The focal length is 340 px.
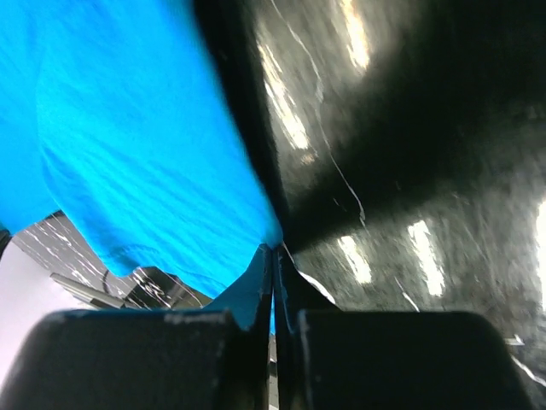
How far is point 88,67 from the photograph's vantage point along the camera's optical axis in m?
0.118

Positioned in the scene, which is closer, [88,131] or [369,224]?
[369,224]

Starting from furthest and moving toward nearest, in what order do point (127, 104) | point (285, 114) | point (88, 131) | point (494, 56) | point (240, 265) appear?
point (240, 265)
point (88, 131)
point (127, 104)
point (285, 114)
point (494, 56)

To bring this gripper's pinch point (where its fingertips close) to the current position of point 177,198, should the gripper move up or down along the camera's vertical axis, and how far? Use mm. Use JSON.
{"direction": "up", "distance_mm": 24}

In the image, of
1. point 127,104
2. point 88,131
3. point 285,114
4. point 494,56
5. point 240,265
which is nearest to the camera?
point 494,56

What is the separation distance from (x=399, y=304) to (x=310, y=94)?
9.2 centimetres

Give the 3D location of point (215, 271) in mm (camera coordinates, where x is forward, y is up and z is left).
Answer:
(200, -37, 36)

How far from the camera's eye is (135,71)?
0.108 meters

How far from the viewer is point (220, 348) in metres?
0.033

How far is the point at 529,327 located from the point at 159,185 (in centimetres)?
15.4

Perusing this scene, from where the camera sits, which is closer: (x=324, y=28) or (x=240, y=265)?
(x=324, y=28)

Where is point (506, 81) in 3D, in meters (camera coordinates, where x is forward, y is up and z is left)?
(0.064, 0.024, -0.044)

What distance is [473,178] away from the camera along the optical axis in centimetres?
8.1

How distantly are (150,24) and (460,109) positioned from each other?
0.082 metres

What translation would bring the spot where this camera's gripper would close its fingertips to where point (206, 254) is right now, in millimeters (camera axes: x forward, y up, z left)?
(39, -6, 37)

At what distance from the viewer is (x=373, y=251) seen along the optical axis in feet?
0.389

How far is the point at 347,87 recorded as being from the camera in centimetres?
8.1

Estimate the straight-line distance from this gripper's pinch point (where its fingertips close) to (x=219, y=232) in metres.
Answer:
0.030

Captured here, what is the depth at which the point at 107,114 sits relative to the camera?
0.134 metres

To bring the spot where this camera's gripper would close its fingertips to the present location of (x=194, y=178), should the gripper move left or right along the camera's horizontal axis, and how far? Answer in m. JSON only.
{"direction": "left", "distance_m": 0.032}

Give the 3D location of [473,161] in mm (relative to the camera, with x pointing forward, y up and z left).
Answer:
(78, 11, -46)

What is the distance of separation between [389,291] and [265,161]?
0.231ft

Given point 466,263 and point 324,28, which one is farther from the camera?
point 466,263

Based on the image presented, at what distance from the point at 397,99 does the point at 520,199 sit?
38 millimetres

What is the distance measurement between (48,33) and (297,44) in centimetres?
9.5

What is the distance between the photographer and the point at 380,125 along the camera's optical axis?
8.3cm

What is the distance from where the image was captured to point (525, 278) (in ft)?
0.306
